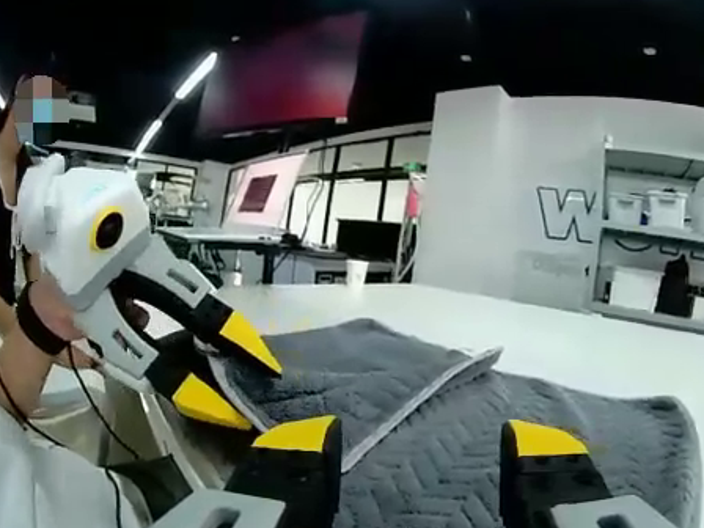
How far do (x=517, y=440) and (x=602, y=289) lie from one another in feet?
8.575

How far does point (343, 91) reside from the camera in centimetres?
73.9

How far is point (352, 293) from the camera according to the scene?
0.912m

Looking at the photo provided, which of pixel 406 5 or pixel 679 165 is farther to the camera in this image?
pixel 406 5

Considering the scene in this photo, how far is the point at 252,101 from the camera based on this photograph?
0.861 meters

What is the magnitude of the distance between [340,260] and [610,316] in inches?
83.39

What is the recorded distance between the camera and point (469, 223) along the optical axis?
276.7 centimetres

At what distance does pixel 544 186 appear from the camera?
8.215 feet

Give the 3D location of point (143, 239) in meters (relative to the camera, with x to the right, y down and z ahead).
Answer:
(-0.144, -0.017, 0.195)

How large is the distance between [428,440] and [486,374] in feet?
0.515

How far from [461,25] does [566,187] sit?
64.90 inches

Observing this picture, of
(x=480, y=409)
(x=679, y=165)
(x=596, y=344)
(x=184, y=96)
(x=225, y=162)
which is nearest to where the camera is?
(x=480, y=409)

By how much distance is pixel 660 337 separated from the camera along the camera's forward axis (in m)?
0.592

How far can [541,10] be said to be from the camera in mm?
1550

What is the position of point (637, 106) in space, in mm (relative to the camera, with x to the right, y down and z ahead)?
(2370, -1432, 1829)

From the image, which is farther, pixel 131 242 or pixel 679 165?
pixel 679 165

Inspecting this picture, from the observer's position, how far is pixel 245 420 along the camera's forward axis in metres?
0.173

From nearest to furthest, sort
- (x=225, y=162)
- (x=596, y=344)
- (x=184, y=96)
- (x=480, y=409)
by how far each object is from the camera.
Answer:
1. (x=480, y=409)
2. (x=596, y=344)
3. (x=184, y=96)
4. (x=225, y=162)

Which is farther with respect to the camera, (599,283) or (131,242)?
(599,283)

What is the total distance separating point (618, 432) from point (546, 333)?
0.457m

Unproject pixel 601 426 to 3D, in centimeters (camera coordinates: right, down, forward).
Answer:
(21.2, 14.6, 20.5)

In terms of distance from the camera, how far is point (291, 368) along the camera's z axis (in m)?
0.308

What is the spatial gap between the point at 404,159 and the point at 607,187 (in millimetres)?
2526
